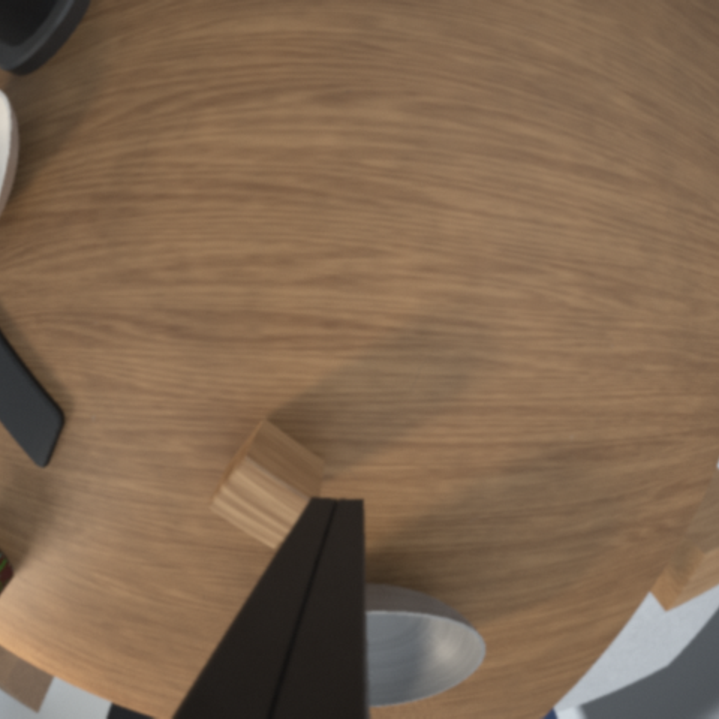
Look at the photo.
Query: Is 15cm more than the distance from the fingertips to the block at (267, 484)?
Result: Yes.
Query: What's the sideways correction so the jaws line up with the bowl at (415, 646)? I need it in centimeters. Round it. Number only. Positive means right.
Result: 3
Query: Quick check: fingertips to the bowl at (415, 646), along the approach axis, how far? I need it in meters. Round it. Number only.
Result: 0.12
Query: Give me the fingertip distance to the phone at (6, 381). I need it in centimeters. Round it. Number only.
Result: 28
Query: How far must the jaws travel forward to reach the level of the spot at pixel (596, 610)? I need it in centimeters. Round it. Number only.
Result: 16
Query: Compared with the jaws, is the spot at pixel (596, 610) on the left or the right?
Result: right
